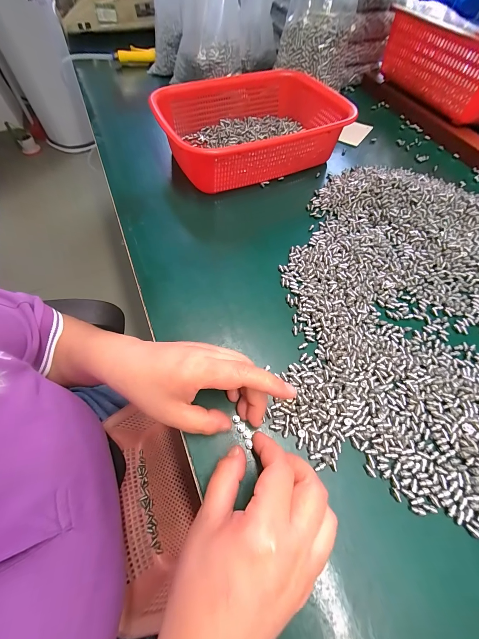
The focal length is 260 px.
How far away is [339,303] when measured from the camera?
28.6 centimetres

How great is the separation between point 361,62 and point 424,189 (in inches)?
17.14

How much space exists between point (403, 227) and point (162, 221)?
0.335 meters

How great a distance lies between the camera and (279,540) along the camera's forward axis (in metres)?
0.148

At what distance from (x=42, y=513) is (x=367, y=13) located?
884 millimetres

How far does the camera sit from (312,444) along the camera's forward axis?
0.725ft

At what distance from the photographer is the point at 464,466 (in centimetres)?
21.8

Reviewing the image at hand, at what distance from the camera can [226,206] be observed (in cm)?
39.9

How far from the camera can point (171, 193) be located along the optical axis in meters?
0.401

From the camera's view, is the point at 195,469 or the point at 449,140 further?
the point at 449,140

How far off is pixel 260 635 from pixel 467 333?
31.4cm

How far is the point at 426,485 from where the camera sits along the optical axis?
0.688 ft

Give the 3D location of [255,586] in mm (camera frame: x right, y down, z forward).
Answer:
(8, 141, 139)

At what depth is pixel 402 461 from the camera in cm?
21.8

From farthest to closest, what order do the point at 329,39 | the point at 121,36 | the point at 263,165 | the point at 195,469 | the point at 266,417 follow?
the point at 121,36 > the point at 329,39 > the point at 263,165 > the point at 266,417 > the point at 195,469

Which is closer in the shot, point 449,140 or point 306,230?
point 306,230

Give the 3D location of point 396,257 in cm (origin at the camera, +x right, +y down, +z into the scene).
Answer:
(20.2, -8.0, 33.3)

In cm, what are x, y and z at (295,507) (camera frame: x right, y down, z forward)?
(3.5, 11.9, 16.5)

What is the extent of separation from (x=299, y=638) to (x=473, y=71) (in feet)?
2.449

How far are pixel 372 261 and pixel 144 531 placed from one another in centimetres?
46.3

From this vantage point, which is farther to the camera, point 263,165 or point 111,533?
point 263,165

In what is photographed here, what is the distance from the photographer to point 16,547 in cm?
16.0

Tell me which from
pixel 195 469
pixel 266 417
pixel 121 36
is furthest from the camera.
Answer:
pixel 121 36
